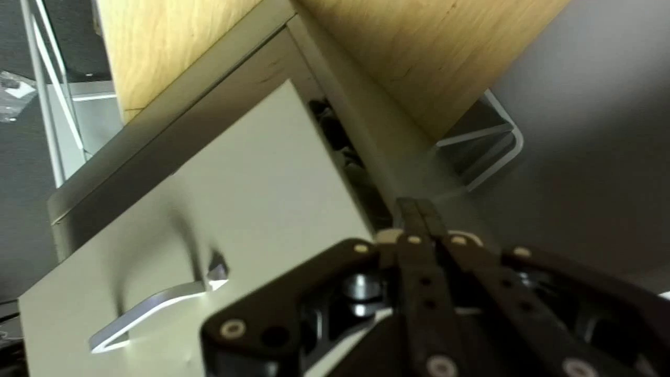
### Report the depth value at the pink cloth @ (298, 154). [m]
no pink cloth visible

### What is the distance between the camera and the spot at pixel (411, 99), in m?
0.663

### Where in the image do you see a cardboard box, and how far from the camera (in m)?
not in this picture

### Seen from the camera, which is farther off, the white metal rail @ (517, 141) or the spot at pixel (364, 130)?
white metal rail @ (517, 141)

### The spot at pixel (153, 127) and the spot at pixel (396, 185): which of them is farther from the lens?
spot at pixel (153, 127)

